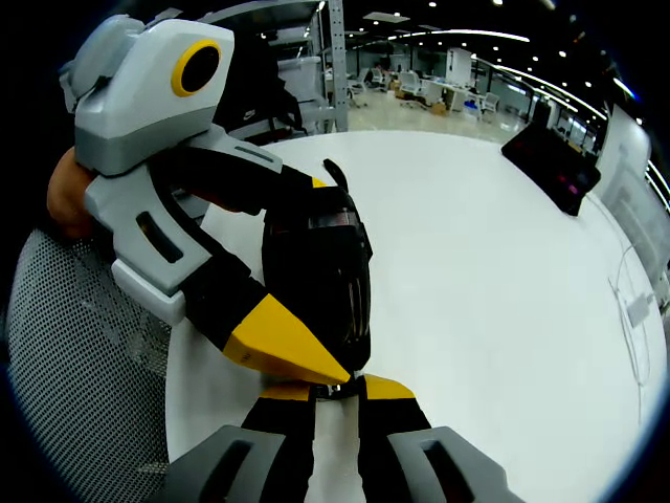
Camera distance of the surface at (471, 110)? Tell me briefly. Its depth is about 2.888 meters.
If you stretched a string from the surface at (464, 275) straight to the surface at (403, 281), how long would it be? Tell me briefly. They're about 0.056 meters apart.
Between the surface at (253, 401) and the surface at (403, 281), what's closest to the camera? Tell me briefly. The surface at (253, 401) is closer.
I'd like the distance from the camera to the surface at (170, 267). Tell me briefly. 0.061 meters or so.
